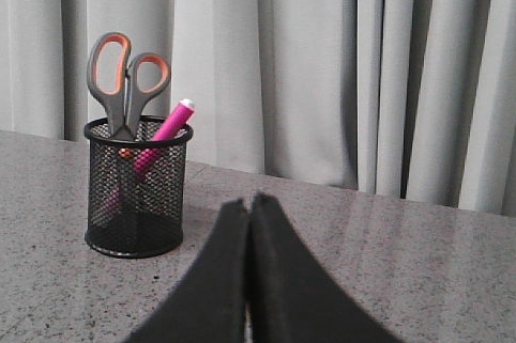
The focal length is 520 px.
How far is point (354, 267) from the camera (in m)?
0.439
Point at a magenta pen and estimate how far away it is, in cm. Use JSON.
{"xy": [184, 109], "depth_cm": 46.5}
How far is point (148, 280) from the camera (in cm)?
39.0
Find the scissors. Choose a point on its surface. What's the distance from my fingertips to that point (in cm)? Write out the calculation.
Where the fingertips would meet: pixel (254, 237), depth ≈ 11.7 cm
Scissors: pixel (124, 102), depth ≈ 49.1 cm
Ahead = object depth - fingertip depth = 49.1 - 11.7 = 37.4 cm
Right of the fingertips ≈ -11.9 cm
Down from the fingertips ≈ -2.6 cm
Straight-line distance = √(ahead² + right² + down²) = √(37.4² + (-11.9)² + (-2.6)²) = 39.3 cm
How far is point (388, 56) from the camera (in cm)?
61.4
